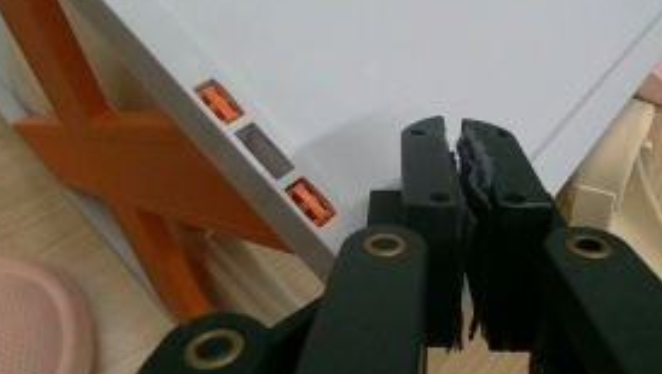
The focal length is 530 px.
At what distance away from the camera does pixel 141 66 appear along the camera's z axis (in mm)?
111

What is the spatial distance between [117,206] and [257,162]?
11.1cm

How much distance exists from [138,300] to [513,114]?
19.2 cm

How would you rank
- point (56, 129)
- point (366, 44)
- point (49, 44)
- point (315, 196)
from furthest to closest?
point (56, 129) → point (49, 44) → point (366, 44) → point (315, 196)

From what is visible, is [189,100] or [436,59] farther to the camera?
[436,59]

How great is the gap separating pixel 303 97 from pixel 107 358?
0.18 meters

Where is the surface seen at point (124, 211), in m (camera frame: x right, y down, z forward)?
(-0.070, 0.008, 0.192)

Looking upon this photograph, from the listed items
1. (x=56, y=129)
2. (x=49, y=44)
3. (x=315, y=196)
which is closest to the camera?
(x=315, y=196)

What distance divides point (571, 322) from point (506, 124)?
74 mm

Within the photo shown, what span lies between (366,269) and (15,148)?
25.1 centimetres

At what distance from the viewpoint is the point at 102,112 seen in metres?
0.16

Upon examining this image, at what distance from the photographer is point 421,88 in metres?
0.13

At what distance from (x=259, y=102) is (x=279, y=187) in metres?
0.02

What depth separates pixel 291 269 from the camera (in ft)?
0.86

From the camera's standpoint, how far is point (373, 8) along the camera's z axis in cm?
13.2

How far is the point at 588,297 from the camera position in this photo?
60 millimetres

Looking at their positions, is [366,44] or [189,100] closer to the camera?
[189,100]

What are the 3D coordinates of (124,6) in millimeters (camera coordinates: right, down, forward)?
(-41, -36, 108)

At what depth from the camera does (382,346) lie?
2.19 inches

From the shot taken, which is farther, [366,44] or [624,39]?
[624,39]

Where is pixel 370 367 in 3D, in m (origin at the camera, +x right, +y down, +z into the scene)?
(0.004, 0.018, 0.053)

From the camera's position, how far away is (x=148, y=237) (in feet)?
0.62

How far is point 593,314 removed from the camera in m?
0.06
